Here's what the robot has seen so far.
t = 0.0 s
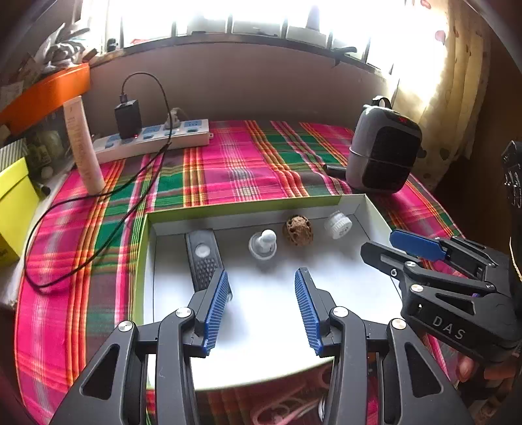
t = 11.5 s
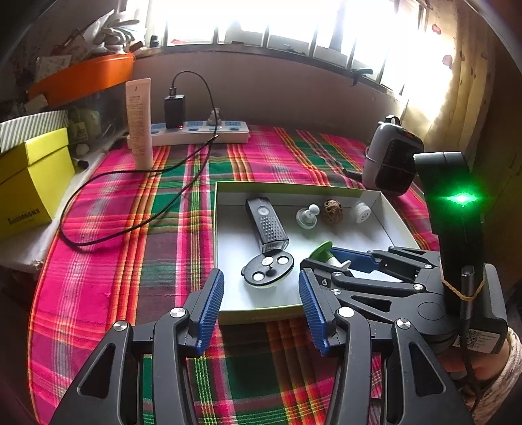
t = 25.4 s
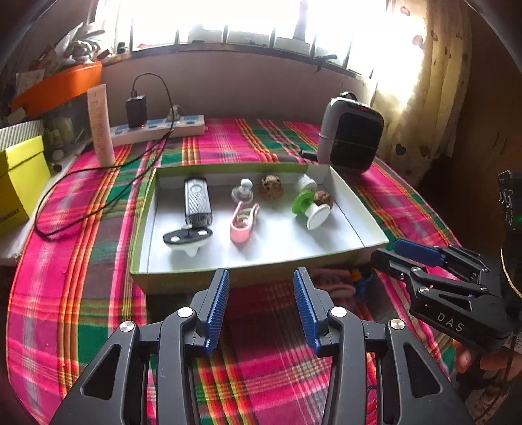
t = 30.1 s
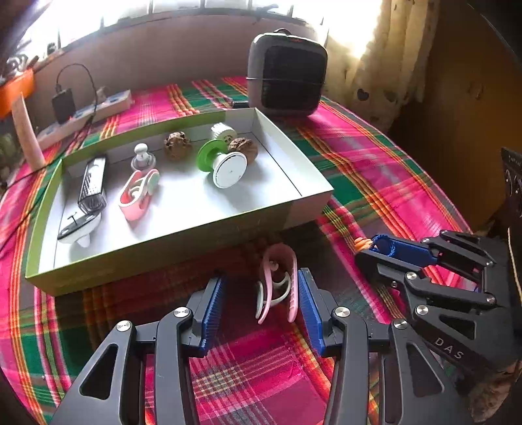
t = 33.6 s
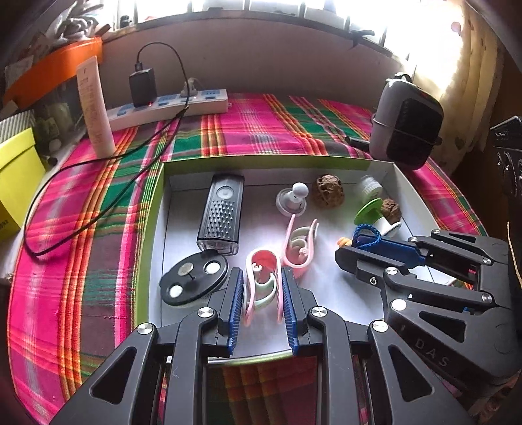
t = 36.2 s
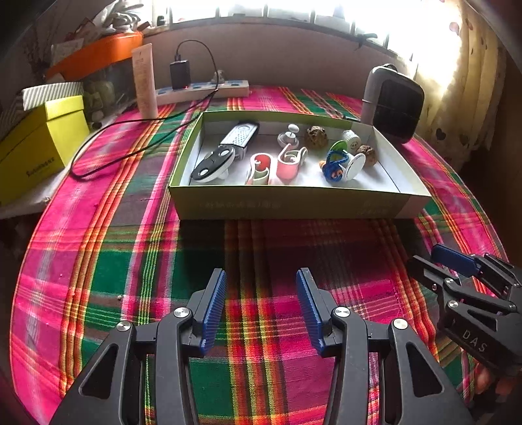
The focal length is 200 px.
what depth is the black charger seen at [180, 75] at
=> 32.4 centimeters
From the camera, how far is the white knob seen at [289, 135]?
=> 21.2 centimeters
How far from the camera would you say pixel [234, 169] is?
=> 19.7 centimeters
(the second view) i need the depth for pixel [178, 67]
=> 38.3 centimeters
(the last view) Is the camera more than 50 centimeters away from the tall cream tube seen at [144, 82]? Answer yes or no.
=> no
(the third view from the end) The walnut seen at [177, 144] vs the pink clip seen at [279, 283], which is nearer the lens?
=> the pink clip
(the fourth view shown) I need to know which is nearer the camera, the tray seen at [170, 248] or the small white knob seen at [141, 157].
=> the tray
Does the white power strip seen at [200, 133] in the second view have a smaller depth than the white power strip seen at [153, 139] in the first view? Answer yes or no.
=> no
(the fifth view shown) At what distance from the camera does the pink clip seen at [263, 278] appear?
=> 11.8 centimeters
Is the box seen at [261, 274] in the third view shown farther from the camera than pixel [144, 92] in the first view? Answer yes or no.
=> no
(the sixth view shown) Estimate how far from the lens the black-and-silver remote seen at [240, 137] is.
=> 19.7 centimeters
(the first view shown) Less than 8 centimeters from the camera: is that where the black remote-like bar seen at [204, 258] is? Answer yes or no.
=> no
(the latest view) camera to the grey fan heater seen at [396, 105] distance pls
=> 23.4 centimeters
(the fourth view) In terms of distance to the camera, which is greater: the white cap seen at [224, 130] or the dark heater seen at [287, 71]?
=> the dark heater
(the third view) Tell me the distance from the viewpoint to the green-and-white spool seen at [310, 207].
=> 21.4 centimeters
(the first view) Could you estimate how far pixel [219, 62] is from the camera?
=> 36.5 centimeters
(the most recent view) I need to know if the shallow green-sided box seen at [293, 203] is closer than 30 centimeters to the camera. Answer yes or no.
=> yes
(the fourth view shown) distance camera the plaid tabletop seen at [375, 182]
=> 21.3 centimeters
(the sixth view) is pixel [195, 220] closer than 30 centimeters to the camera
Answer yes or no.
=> yes
